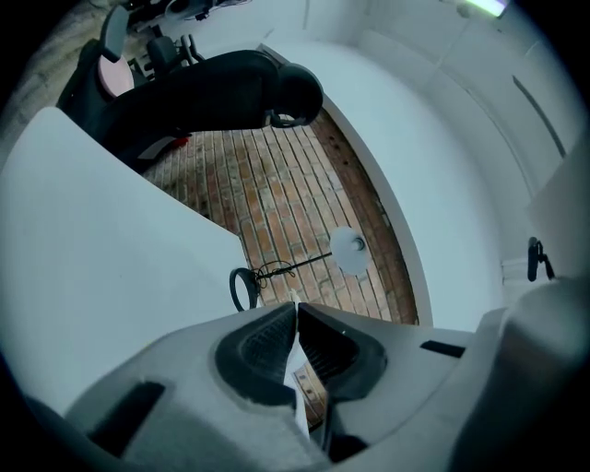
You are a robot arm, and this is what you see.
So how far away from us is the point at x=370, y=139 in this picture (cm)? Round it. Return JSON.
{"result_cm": 57}

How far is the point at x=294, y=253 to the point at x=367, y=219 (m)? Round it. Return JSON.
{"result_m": 0.39}

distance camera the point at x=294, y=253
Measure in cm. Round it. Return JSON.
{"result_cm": 58}

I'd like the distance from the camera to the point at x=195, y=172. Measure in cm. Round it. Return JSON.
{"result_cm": 62}

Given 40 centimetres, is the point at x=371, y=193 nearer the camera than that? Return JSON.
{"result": false}

